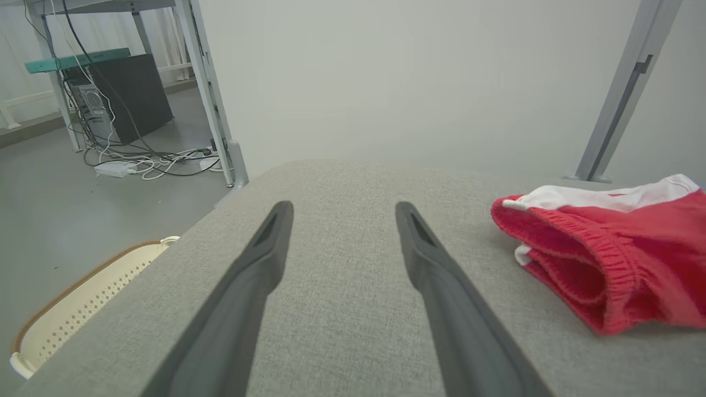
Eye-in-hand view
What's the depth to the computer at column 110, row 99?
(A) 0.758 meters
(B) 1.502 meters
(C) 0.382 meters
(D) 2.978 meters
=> B
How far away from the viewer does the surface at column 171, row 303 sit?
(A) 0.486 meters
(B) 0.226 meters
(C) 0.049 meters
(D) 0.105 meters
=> B
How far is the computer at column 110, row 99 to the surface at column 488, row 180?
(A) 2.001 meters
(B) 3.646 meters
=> A
